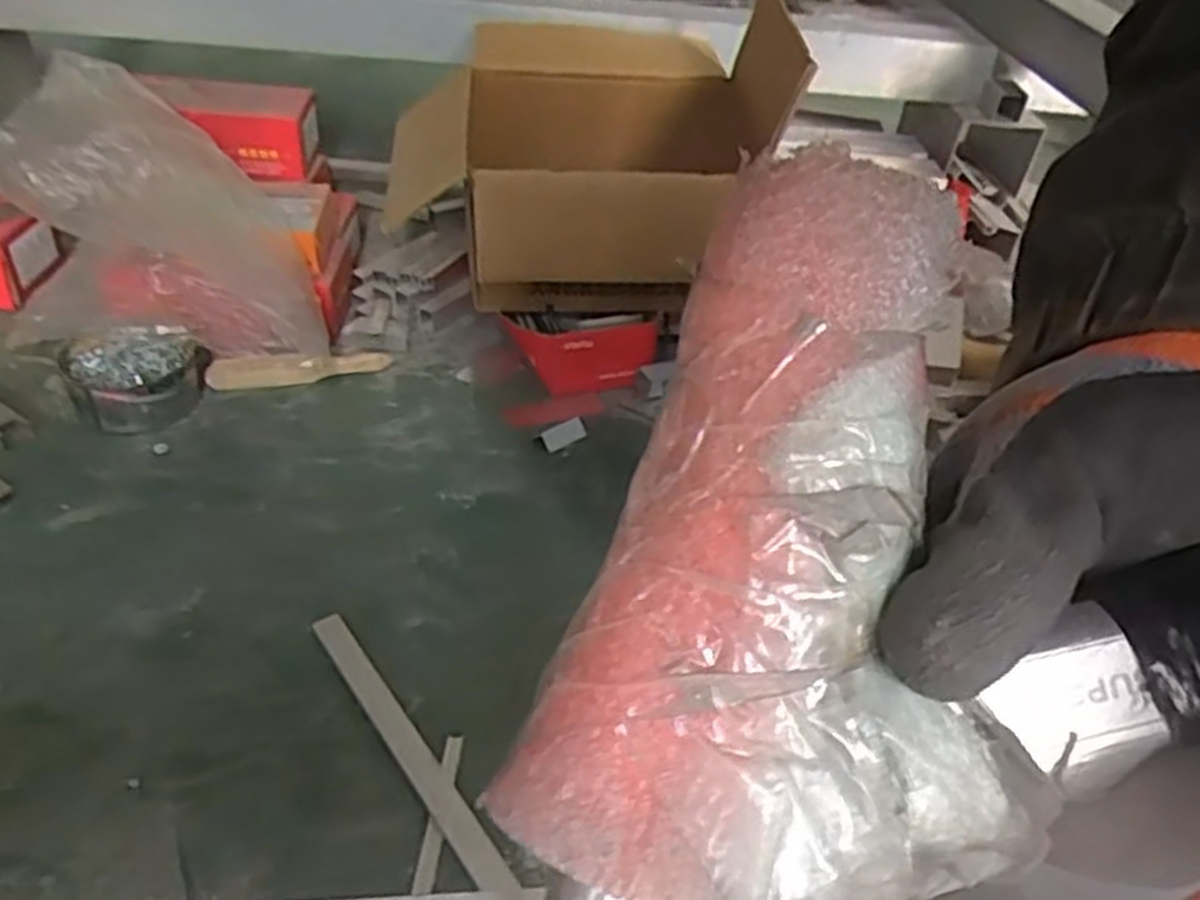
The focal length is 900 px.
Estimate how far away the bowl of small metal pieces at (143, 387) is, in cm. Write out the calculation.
Endpoints: (58, 359), (210, 359)
True size ≈ 21.0 cm
Size in pixels = 210 - 58 = 152 px
Depth = focal length · true size / size in pixels = 900 · 21.0 / 152 = 124.3 cm
